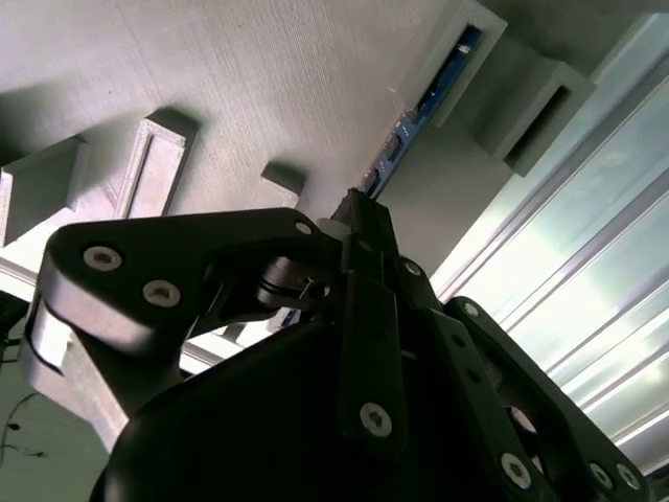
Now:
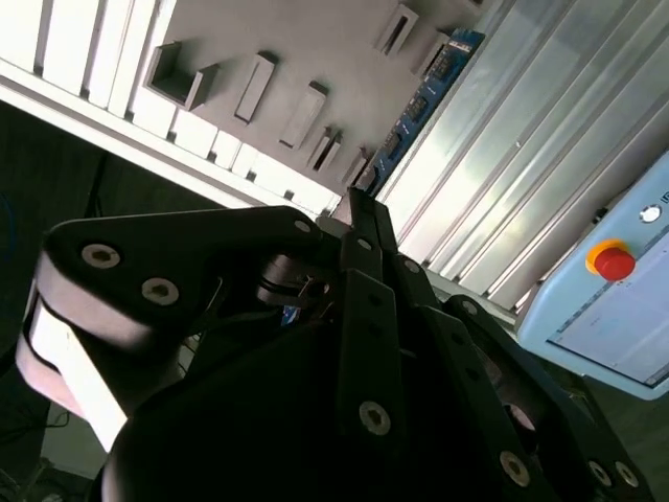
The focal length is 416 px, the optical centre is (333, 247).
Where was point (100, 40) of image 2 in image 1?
out of view
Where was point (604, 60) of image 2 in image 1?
out of view
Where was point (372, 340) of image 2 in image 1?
on the gripper
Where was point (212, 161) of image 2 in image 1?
hidden
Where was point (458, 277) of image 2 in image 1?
hidden
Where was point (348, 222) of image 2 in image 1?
moved
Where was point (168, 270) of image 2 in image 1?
on the gripper
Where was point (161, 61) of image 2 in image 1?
out of view
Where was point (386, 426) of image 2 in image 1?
on the gripper
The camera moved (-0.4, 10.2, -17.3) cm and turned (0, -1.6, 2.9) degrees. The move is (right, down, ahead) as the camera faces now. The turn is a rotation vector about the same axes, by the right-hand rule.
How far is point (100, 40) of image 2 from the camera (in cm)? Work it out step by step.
Match in image 1: out of view, so can't triangulate
Depth by eye ≈ 33.8 cm
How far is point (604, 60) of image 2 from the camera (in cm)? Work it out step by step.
Match in image 1: out of view, so can't triangulate
Depth by eye ≈ 32.9 cm
